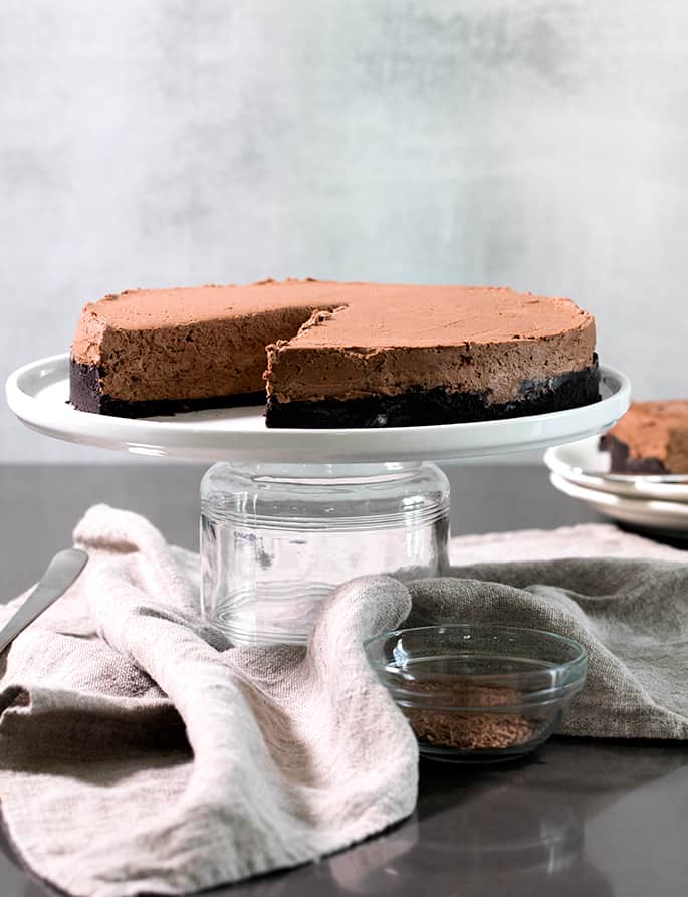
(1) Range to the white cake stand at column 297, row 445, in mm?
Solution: The range from the camera to the white cake stand at column 297, row 445 is 893 mm.
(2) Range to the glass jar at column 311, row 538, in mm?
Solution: The distance from the camera to the glass jar at column 311, row 538 is 988 mm.
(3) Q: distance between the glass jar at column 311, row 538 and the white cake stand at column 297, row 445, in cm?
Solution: The white cake stand at column 297, row 445 lies at a distance from the glass jar at column 311, row 538 of about 10.5 cm.
